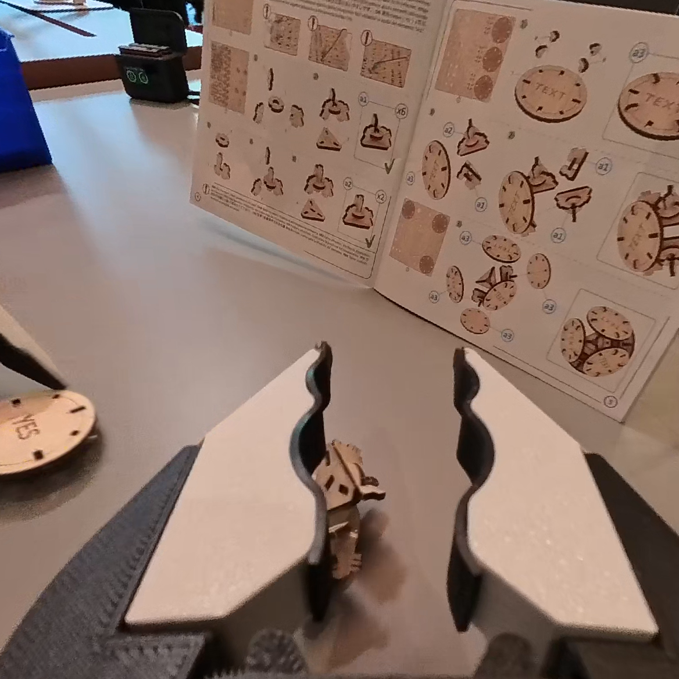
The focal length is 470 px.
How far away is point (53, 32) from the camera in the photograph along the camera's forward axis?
0.935 metres

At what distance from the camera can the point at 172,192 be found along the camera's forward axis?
0.469 meters

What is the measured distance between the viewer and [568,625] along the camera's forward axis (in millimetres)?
55

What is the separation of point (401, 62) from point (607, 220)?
0.486 ft

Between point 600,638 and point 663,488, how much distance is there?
0.184m

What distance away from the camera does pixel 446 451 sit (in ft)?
0.716

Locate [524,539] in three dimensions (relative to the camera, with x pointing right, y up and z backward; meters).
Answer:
(0.030, -0.032, -0.068)

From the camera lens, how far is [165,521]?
0.255ft

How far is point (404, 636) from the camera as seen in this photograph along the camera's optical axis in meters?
0.154

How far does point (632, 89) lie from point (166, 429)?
0.883 ft

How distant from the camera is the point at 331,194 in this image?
1.091 feet

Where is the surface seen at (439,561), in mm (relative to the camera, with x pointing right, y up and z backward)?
(42, -90, -175)

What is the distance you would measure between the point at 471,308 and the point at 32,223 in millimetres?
358

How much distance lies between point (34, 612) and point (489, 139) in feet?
0.887

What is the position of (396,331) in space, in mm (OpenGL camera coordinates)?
(39, 3, -294)

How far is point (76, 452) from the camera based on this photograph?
0.756ft

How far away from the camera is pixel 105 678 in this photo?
56mm
